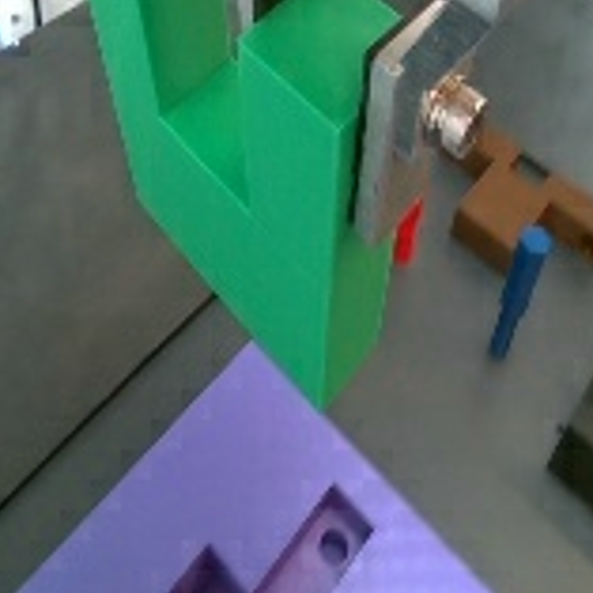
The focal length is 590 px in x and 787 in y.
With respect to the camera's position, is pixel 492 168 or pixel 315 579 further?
pixel 492 168

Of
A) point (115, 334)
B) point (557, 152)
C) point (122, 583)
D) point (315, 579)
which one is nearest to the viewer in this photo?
point (122, 583)

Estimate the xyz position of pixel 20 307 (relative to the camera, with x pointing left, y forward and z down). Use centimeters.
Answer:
(19.9, 42.4, 0.6)

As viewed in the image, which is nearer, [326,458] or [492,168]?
[326,458]

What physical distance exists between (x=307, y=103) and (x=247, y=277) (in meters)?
0.075

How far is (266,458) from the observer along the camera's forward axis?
0.387 metres

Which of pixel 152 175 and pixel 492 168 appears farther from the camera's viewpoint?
pixel 492 168

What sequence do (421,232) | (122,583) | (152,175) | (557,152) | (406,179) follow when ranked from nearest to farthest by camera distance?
1. (406,179)
2. (152,175)
3. (122,583)
4. (421,232)
5. (557,152)

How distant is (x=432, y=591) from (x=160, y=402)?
0.759 ft

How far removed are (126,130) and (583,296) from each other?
1.494 feet

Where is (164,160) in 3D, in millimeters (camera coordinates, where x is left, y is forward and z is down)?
(45, 201, -35)

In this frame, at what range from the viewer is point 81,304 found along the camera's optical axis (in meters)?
0.449

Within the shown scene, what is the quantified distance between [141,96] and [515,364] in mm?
396

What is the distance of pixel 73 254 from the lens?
44.5cm

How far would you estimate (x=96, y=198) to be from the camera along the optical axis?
454mm

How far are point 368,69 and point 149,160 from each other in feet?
0.369

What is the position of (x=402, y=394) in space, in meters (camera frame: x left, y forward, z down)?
(-0.085, 0.478, 0.059)

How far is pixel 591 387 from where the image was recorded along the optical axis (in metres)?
0.469

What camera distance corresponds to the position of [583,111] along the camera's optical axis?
0.596m

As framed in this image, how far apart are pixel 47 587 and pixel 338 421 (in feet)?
0.727

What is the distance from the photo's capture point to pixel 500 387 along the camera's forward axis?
485 mm

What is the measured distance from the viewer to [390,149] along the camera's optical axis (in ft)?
0.403

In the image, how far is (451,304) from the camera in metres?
0.526
